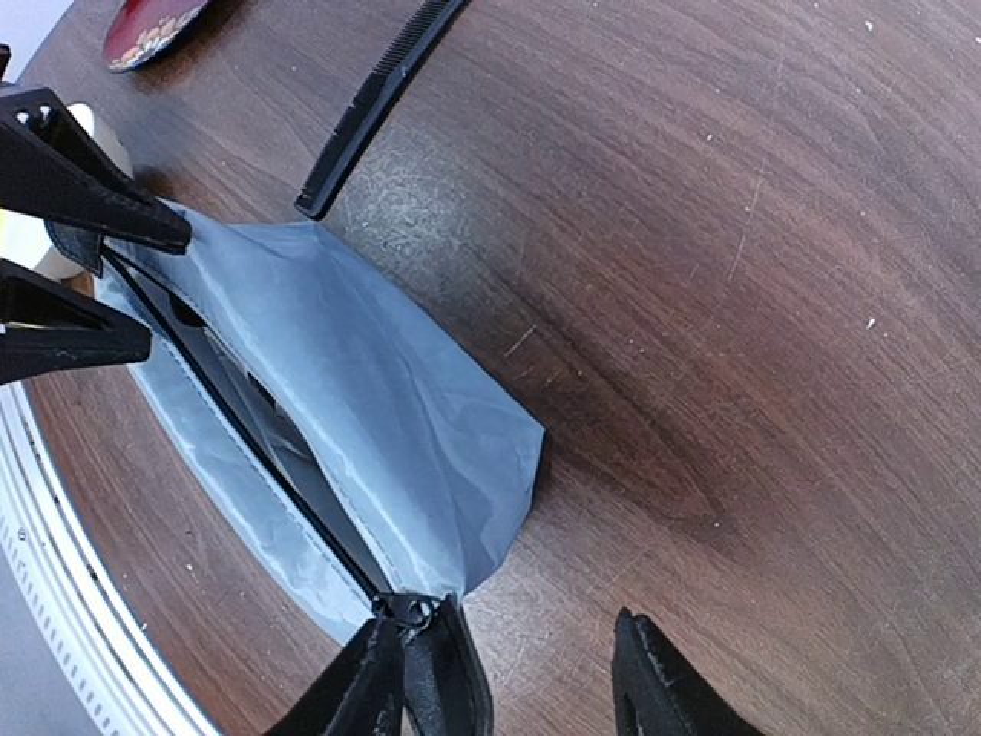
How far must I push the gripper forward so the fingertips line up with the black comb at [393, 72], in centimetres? 22 cm.
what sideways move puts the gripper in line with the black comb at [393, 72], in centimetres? 6 cm to the left.
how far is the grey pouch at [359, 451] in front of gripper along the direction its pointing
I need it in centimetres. 4 cm.
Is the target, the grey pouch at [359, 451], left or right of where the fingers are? Left.
